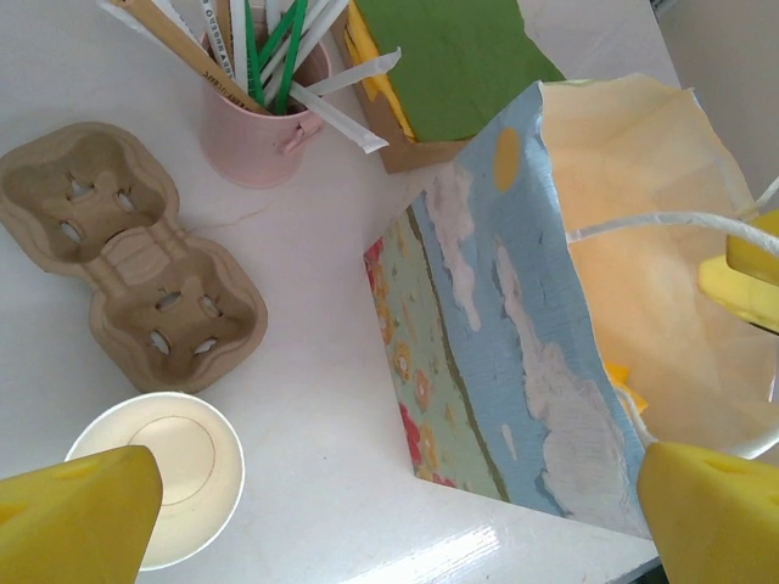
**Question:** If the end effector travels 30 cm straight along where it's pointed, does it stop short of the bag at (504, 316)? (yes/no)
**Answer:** No.

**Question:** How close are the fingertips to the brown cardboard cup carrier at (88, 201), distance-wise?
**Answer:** 38.3 cm.

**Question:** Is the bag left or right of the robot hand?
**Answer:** Right.

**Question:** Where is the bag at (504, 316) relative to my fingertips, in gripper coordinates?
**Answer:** 5.8 cm right; 5.0 cm down; 15.4 cm forward.

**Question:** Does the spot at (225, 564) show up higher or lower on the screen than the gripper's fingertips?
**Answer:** Lower.

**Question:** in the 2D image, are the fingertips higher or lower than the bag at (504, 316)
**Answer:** Lower.

